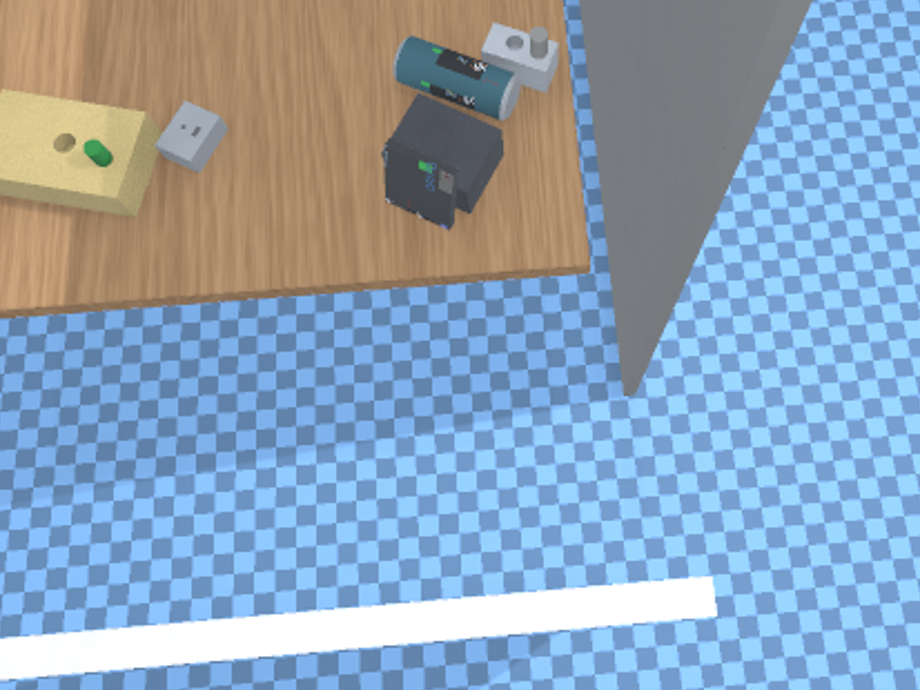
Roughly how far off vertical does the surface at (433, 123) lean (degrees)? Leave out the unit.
90
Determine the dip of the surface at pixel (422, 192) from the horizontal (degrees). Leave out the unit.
72
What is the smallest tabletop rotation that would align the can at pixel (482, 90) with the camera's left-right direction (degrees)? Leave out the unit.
24
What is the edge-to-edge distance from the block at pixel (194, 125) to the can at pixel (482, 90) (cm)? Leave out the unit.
19
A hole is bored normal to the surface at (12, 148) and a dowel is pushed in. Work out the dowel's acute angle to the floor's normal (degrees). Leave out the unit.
0
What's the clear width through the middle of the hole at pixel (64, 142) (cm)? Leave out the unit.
2
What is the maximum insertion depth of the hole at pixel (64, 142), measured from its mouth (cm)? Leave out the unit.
2
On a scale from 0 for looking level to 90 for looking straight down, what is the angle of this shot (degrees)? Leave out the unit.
73
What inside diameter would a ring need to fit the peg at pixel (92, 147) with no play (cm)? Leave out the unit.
2
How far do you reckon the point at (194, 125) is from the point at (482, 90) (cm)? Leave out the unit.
31
